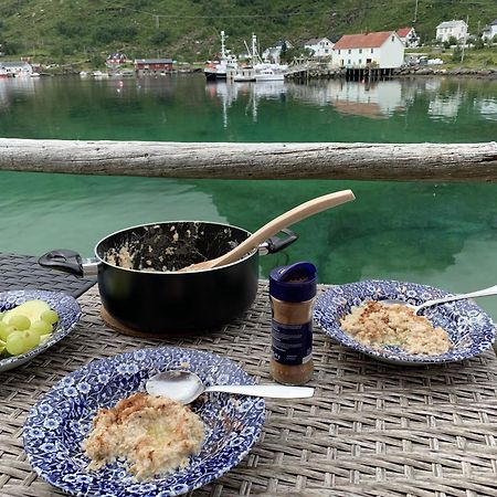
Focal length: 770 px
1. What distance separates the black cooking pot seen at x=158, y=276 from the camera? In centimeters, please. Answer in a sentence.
The depth of the black cooking pot seen at x=158, y=276 is 93.5 centimeters.
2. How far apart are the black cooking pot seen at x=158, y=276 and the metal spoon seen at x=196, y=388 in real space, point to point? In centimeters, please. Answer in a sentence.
Measured in 3D, the distance from the black cooking pot seen at x=158, y=276 to the metal spoon seen at x=196, y=388 is 15.3 centimeters.
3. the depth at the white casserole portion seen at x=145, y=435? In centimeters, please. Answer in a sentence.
The white casserole portion seen at x=145, y=435 is at a depth of 78.7 centimeters.
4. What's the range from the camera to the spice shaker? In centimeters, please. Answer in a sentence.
The distance from the camera to the spice shaker is 87.0 centimeters.
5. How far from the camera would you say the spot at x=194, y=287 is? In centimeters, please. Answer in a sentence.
The range from the camera to the spot at x=194, y=287 is 95.2 centimeters.
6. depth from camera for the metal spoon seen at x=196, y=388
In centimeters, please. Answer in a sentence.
Measured from the camera, the metal spoon seen at x=196, y=388 is 85.9 centimeters away.
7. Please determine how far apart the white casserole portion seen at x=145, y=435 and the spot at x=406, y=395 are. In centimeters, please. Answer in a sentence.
The white casserole portion seen at x=145, y=435 and the spot at x=406, y=395 sit about 30.4 centimeters from each other.
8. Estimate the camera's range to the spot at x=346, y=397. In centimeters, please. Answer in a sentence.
From the viewpoint of this photo, the spot at x=346, y=397 is 87.9 centimeters away.
